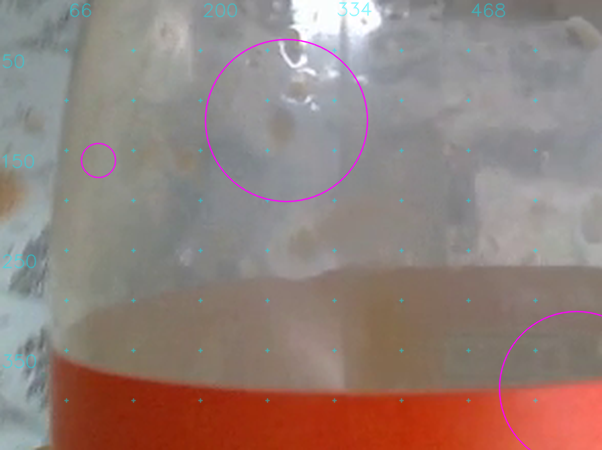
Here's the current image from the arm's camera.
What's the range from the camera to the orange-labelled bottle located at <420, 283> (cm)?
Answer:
4.9 centimeters from the camera.
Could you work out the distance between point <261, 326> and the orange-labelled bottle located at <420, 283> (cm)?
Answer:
Roughly 1.0 centimeters in a straight line.
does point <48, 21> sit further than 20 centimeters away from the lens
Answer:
Yes.
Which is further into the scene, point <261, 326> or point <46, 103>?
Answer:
The farther one is point <46, 103>.
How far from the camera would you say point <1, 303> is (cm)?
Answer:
35.0 centimeters from the camera.
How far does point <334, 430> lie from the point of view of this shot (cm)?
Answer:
4.6 centimeters or so.
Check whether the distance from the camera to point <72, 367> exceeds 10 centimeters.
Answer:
No.
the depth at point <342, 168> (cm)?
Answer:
Roughly 5.3 centimeters.
